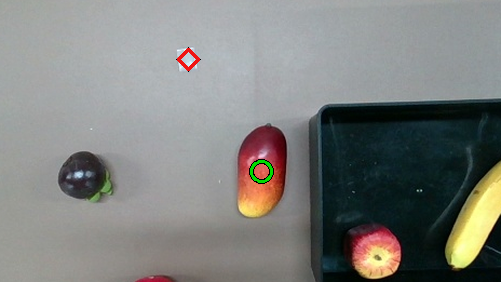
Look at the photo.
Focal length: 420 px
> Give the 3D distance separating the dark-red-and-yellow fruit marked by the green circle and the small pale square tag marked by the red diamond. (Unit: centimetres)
About 18.5 cm, straight-line.
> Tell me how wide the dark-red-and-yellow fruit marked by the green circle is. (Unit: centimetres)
6.0 cm, roughly.
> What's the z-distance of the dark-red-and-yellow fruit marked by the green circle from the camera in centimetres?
The camera is 52.4 cm from the dark-red-and-yellow fruit marked by the green circle.
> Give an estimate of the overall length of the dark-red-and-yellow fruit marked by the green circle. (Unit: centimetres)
It's 11.7 cm long.
